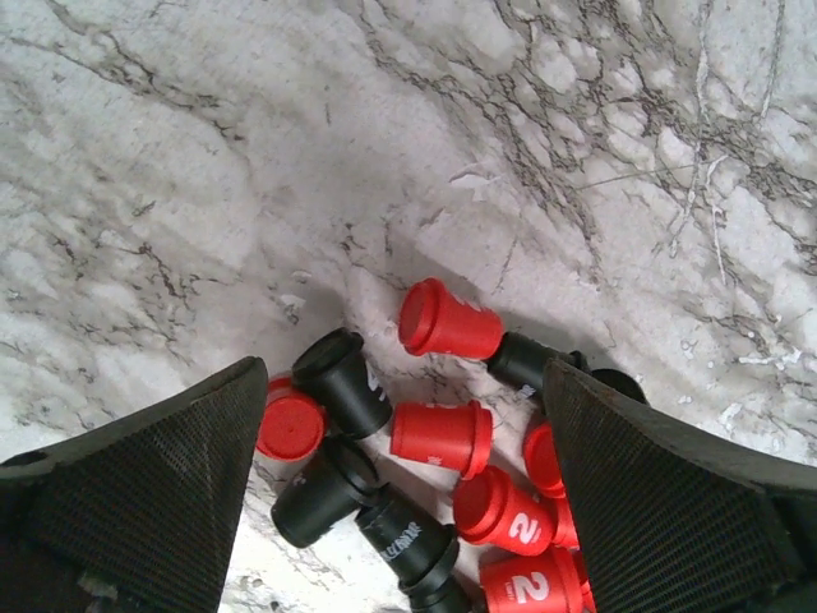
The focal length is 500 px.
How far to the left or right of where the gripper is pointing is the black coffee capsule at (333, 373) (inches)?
Left 1.0 in
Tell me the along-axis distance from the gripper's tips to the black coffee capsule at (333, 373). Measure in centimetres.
3.0 cm
